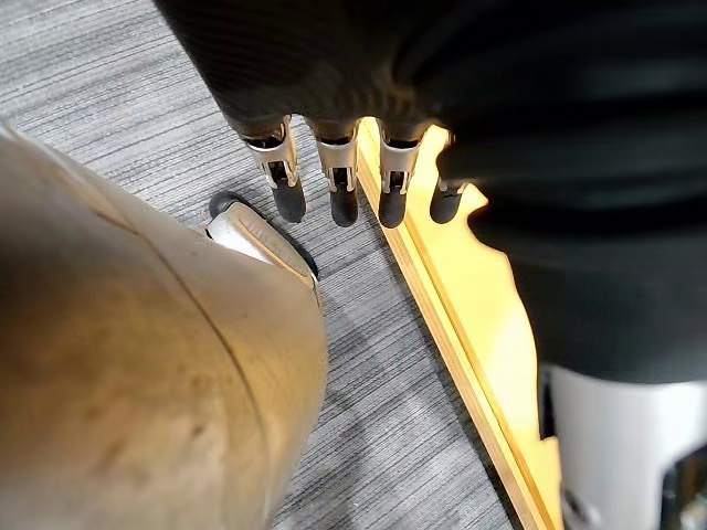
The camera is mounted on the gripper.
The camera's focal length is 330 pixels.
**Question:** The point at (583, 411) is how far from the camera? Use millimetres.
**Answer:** About 67 millimetres

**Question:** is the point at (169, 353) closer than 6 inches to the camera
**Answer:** Yes

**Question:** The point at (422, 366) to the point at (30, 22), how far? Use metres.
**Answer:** About 0.789 metres

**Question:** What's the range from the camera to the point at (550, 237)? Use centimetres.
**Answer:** About 5.6 centimetres

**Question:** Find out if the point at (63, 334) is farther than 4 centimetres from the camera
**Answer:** Yes

